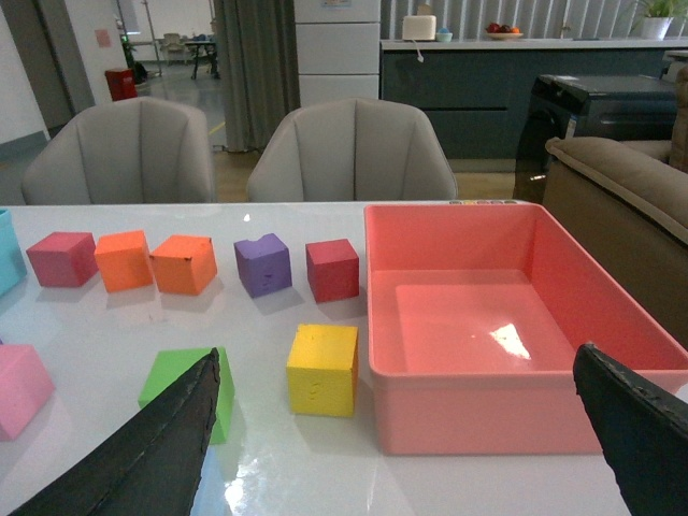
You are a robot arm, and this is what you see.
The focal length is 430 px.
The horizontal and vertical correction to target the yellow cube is 1.1 inches left and 7.8 inches down.
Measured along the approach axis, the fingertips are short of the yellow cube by 8.0 inches.
